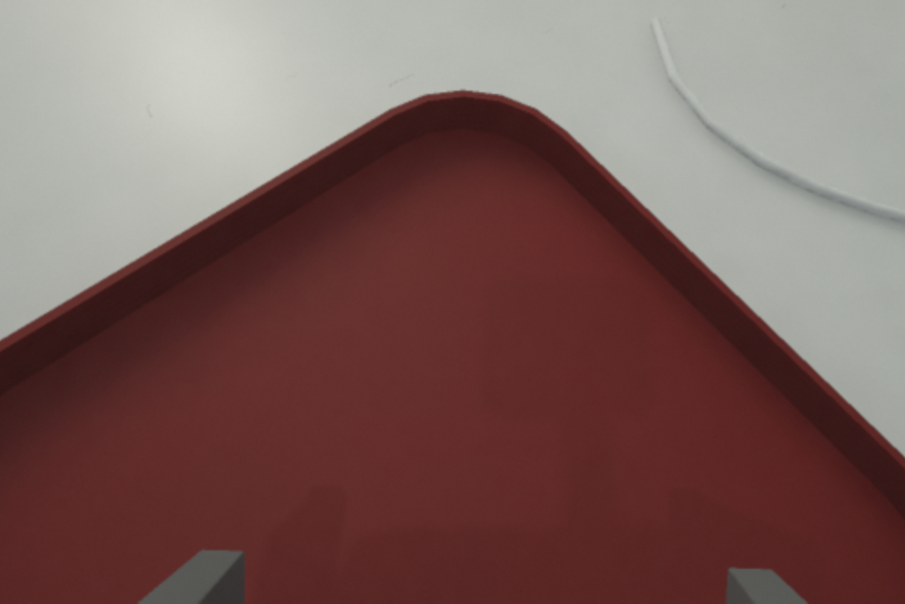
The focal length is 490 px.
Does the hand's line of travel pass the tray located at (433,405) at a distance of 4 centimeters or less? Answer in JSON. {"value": true}
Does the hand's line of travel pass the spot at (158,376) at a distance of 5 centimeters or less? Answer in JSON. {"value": false}
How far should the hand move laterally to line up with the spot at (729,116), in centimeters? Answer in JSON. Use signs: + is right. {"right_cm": 10.4}
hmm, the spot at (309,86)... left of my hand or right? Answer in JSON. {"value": "left"}
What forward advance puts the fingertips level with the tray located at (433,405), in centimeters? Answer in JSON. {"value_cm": 6.1}
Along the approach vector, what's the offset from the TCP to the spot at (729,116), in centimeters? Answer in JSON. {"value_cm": 12.8}
